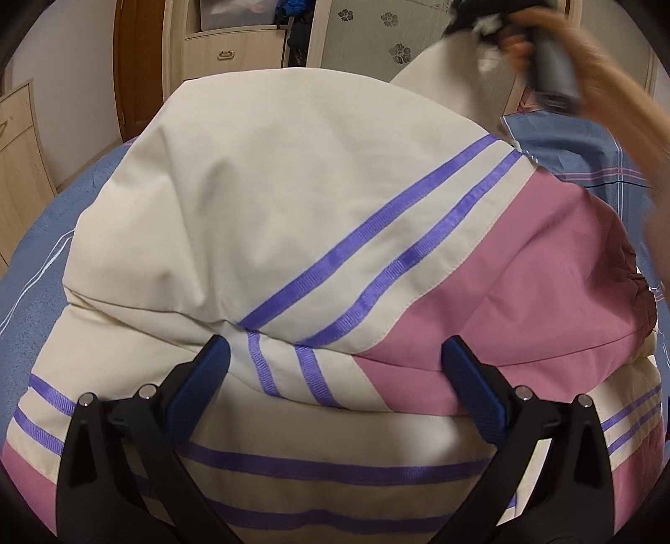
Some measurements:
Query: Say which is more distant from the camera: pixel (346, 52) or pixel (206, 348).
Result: pixel (346, 52)
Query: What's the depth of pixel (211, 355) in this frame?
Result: 8.7 centimeters
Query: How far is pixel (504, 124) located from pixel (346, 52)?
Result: 56.4 centimeters
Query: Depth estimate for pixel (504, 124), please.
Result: 57.7 centimeters
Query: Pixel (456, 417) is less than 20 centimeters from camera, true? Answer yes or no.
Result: yes
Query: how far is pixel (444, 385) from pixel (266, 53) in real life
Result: 104.9 centimeters
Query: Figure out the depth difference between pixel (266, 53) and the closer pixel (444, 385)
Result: 56.5 centimeters
